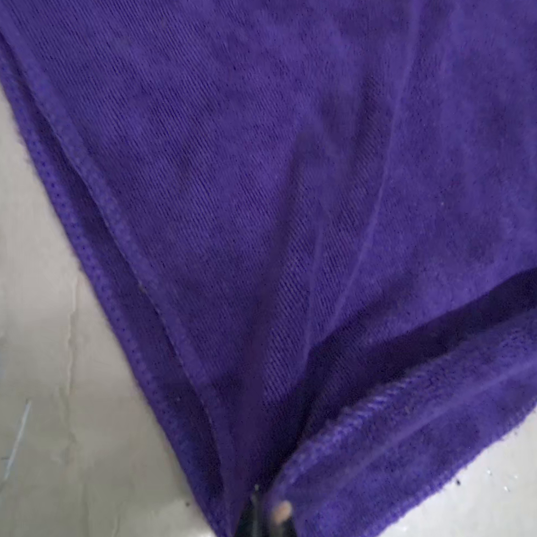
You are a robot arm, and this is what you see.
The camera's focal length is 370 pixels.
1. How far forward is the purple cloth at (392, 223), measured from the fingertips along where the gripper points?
7.4cm
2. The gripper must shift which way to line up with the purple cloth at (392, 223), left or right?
Right
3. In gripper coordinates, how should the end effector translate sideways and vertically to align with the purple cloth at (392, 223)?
Right: 5.0cm, up: 4.1cm
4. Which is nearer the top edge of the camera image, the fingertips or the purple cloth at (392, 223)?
The purple cloth at (392, 223)
